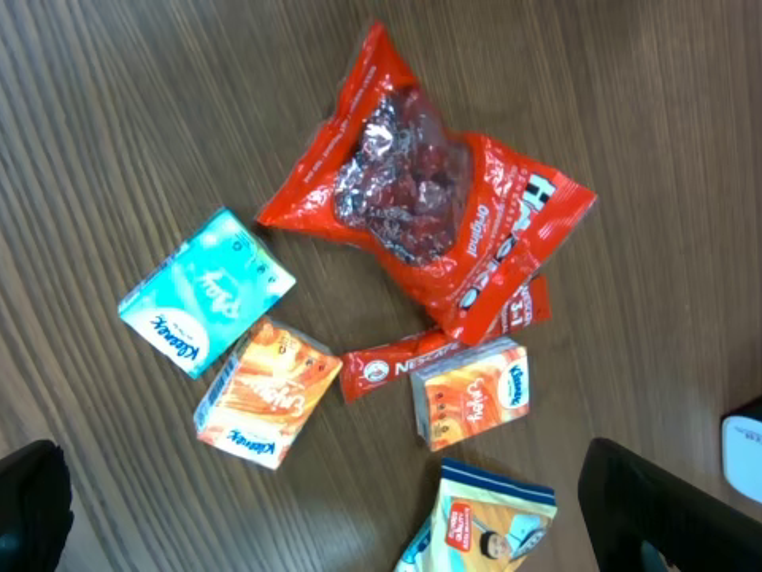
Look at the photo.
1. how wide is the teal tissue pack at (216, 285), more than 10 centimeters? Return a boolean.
false
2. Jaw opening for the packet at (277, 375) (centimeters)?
5.4 centimeters
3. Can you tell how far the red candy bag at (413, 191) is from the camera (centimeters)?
26.5 centimeters
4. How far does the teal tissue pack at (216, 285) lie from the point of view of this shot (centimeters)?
25.2 centimeters
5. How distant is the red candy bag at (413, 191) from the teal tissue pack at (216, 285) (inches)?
4.3 inches
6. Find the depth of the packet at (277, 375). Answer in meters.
0.276 meters
